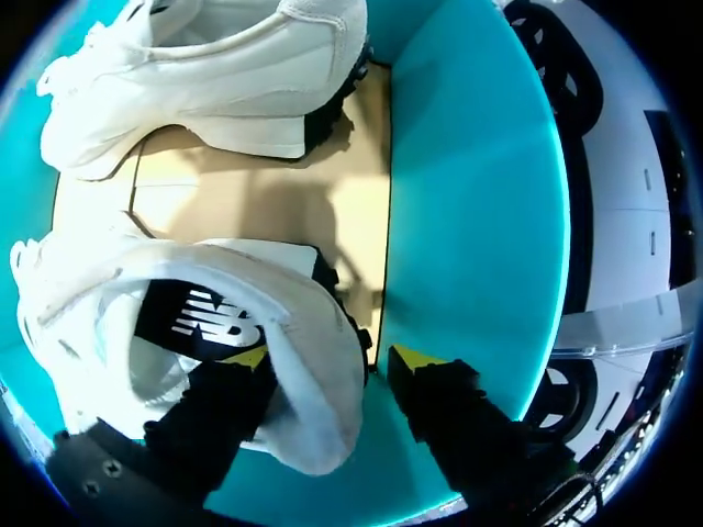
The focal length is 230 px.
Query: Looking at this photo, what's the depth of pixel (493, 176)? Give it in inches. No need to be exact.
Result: 3 in
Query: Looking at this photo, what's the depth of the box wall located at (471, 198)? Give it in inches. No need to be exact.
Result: 3 in
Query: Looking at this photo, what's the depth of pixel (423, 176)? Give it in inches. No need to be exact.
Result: 5 in
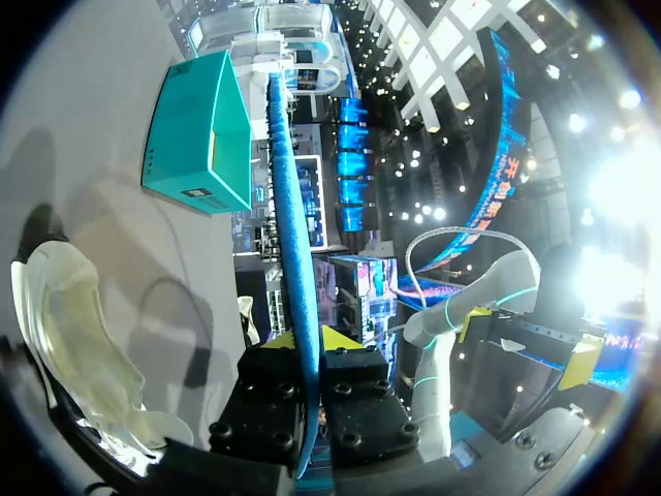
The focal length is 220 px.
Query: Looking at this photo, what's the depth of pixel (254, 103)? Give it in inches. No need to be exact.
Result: 152 in
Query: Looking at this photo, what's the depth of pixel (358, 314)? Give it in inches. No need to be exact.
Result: 102 in
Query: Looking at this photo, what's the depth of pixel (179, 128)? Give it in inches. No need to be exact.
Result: 11 in
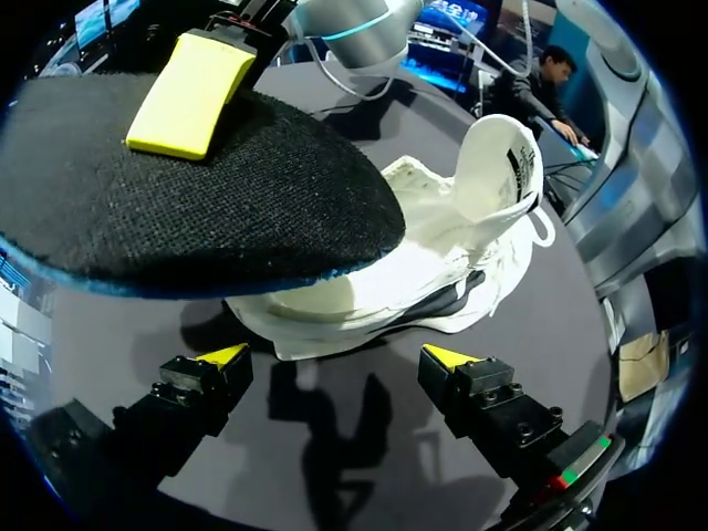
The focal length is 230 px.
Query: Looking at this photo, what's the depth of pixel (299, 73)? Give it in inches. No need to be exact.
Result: 20 in
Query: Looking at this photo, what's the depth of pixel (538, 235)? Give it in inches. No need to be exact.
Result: 10 in
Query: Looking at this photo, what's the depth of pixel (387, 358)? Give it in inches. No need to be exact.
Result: 7 in
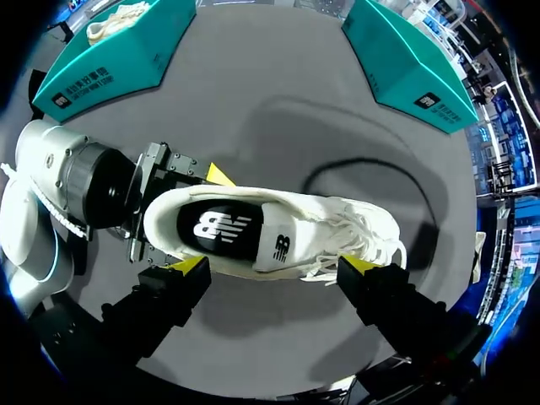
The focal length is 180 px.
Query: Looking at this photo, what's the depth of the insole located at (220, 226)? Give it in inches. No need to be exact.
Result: 7 in
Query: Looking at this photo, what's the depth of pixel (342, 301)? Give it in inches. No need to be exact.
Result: 9 in
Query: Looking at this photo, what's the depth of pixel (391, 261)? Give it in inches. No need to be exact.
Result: 10 in
